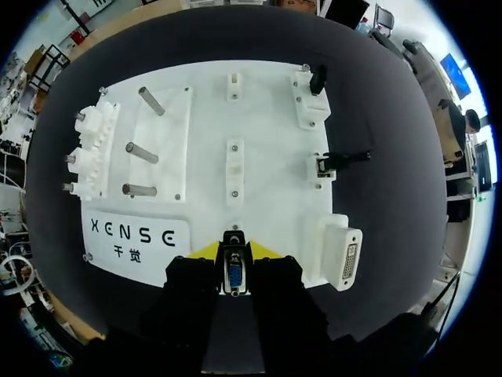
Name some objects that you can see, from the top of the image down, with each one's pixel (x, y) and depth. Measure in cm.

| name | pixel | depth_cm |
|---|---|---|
| white plastic bracket | [234, 89] | 14.4 |
| metal peg | [146, 95] | 10.6 |
| white plastic bracket | [312, 111] | 13.4 |
| white plastic bracket | [165, 136] | 14.3 |
| metal peg | [132, 148] | 9.7 |
| white plastic bracket | [234, 169] | 14.2 |
| white plastic bracket | [314, 177] | 13.4 |
| metal peg | [127, 188] | 9.5 |
| white plastic bracket | [335, 247] | 9.6 |

